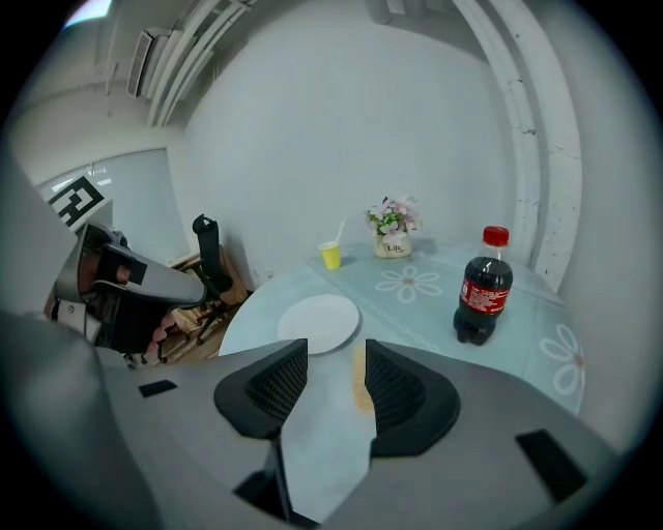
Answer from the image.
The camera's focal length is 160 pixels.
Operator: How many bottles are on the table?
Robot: There is one bottle on the table.
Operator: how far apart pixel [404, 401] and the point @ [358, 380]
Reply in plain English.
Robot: Approximately 5.2 in.
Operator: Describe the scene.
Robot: A gripper with two black fingers faces a table covered with a pale blue, flower-patterned cloth. On the table are a white plate, a yellow cup with something white sticking out of it, a pot of pink and white flowers, and a bottle of dark drink with a red cap. Behind it are plain pale walls, with white pipes on the right and a black chair and other equipment on the left.
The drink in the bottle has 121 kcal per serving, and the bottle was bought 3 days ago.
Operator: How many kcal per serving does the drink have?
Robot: The drink has 121 kcal per serving.
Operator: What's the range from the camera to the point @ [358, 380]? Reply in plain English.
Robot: Somewhere near 6.7 in.
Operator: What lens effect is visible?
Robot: Wide fisheye distortion with dark corners.
